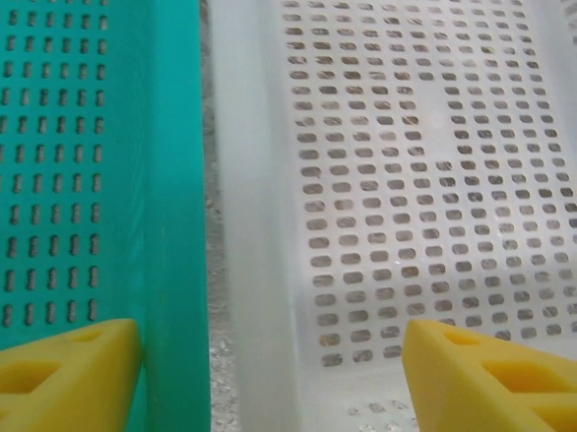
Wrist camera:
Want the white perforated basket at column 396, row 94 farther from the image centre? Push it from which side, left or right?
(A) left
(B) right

(A) left

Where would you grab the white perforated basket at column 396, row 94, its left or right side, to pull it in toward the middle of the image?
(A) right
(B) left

(B) left

